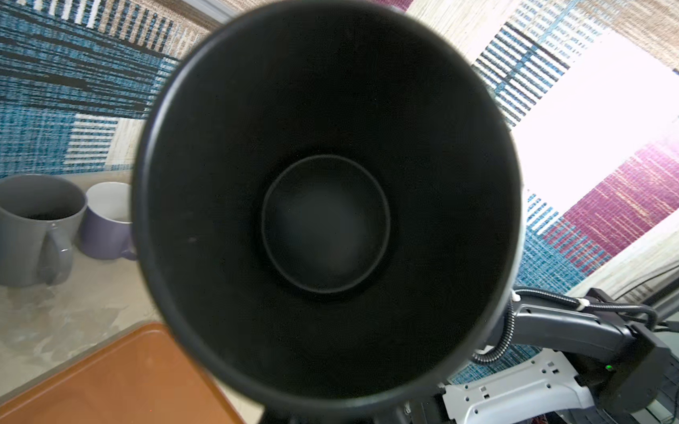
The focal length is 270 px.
### How far is it from the spot at pixel (550, 284) over to the spot at pixel (626, 377)? Answer in cm.
I get 32.3 centimeters.

### Which one's nearer, the spot at pixel (605, 188) or the spot at pixel (28, 361)?
The spot at pixel (28, 361) is in front.

### Depth-wise, the spot at pixel (82, 230) or the spot at pixel (542, 143): which comes first?
That would be the spot at pixel (82, 230).

### Could you figure out which of the spot at pixel (626, 377) and the spot at pixel (550, 284) is farther away?
The farther one is the spot at pixel (550, 284).

### For this image, determine the depth of the spot at pixel (594, 230). Answer in cm.
I'd say 58.4 centimeters.

